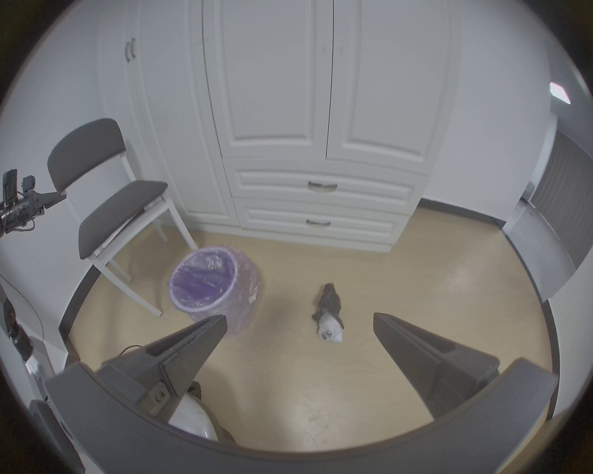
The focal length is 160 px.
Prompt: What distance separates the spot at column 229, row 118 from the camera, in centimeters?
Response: Its depth is about 44.7 cm.

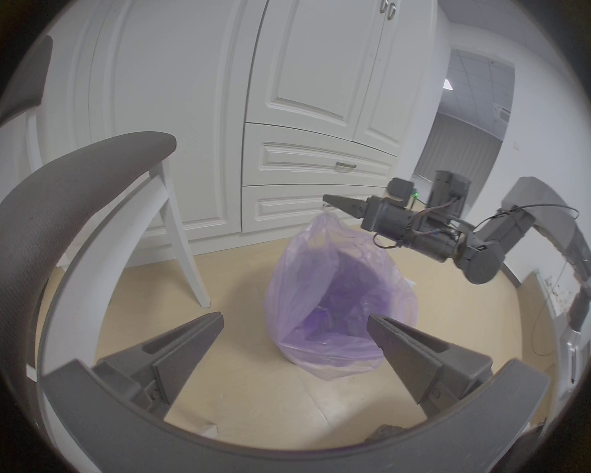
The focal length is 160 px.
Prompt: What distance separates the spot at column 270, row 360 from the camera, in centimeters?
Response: Its depth is about 34.0 cm.

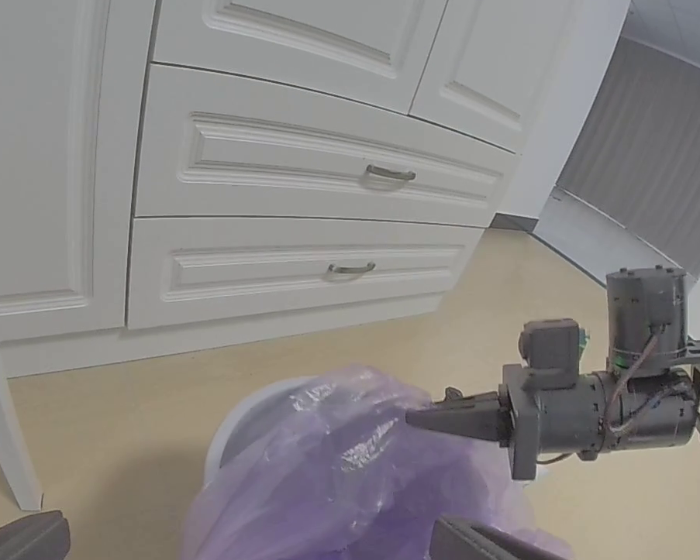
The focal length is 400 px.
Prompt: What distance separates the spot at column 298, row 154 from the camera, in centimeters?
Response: Its depth is about 54.3 cm.

